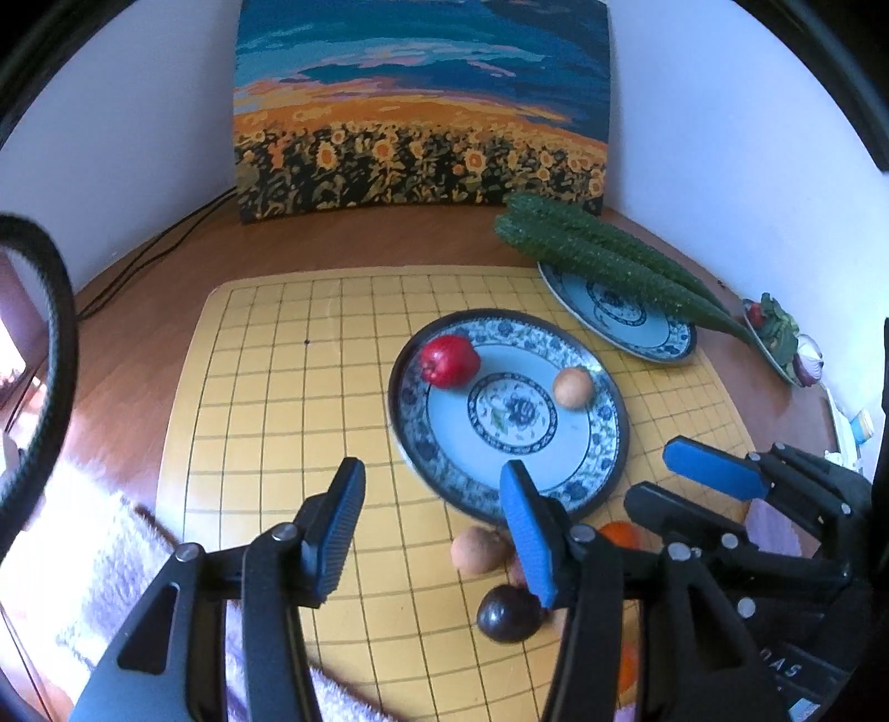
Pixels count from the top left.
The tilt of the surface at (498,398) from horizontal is 2 deg.
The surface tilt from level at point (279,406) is 1 deg.
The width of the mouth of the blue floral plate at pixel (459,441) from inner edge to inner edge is 13.8 cm.
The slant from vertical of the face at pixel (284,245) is 90 deg.
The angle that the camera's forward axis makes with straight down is 41 deg.
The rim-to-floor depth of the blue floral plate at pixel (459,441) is 1.2 cm.
